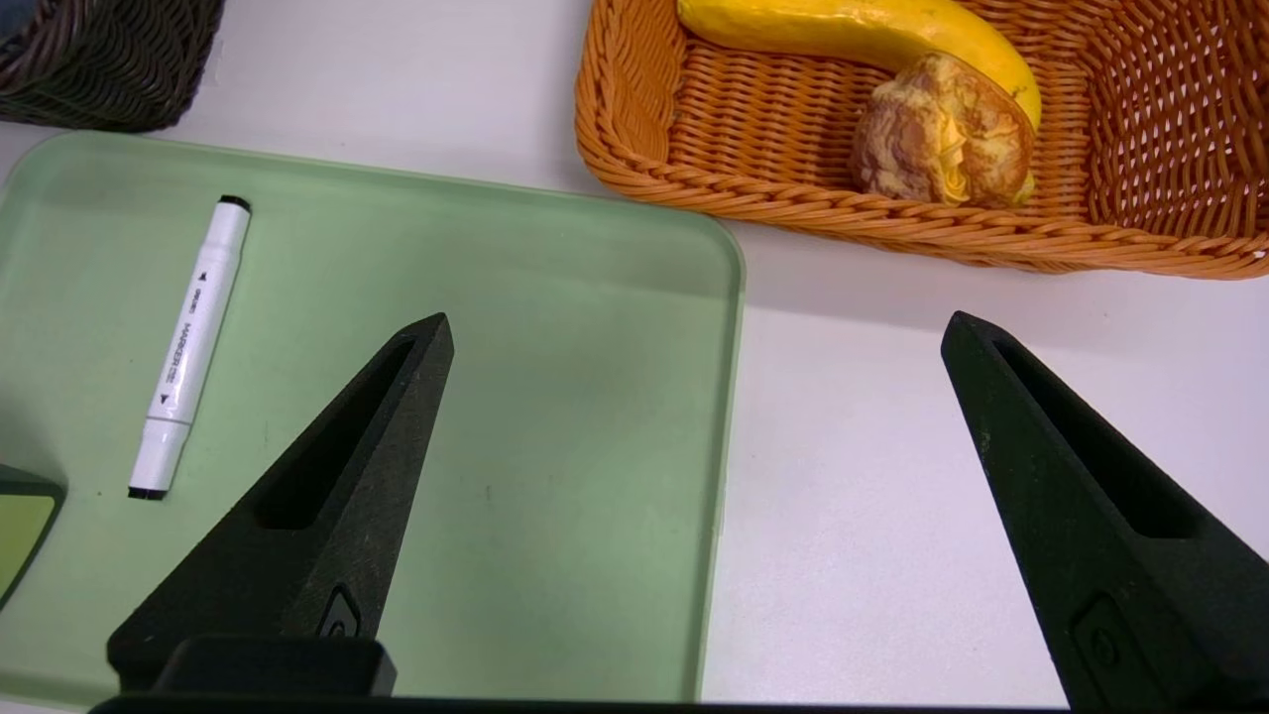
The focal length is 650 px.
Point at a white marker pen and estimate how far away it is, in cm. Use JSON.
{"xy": [192, 342], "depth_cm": 30.7}
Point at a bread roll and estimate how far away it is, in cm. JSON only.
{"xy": [937, 134], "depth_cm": 27.0}
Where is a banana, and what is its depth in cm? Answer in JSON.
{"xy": [862, 30], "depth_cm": 32.2}
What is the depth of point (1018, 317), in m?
0.34
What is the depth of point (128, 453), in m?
0.31
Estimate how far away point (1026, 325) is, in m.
0.34
